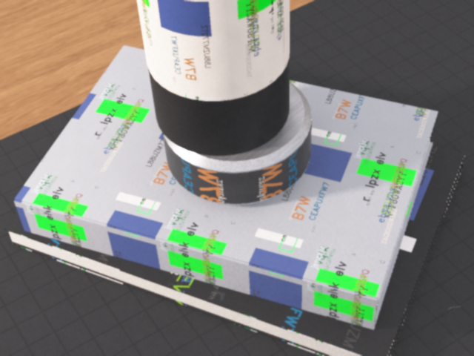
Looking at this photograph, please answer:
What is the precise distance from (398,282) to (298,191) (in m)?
0.075

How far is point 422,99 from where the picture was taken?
1.998 feet

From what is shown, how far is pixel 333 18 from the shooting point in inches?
26.58

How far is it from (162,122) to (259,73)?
0.225ft

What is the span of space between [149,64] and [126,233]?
9.6 centimetres

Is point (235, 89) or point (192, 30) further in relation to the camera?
point (235, 89)

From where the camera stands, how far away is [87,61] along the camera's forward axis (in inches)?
69.09

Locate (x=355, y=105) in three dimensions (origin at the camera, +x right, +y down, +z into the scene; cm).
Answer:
(7.4, -4.5, 54.6)

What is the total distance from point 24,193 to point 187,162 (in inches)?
4.02

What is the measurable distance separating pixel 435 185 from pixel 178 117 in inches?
6.78

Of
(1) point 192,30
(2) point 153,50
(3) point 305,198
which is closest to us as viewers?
(1) point 192,30

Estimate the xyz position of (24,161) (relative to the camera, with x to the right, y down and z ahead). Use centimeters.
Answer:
(-14.2, -1.1, 58.6)

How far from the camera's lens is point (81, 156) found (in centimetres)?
52.8

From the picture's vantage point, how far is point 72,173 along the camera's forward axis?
0.518 m

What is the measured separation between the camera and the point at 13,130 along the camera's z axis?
162.8 centimetres

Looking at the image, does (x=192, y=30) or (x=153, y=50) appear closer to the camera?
(x=192, y=30)

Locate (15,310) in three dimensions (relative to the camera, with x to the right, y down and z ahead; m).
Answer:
(-0.127, 0.076, 0.505)

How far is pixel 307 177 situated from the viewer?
19.98 inches

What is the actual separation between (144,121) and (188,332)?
137mm

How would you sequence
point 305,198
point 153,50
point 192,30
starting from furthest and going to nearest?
point 305,198
point 153,50
point 192,30

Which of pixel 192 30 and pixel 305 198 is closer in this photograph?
pixel 192 30

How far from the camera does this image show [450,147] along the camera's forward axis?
1.890ft

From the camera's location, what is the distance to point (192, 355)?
48.0 centimetres
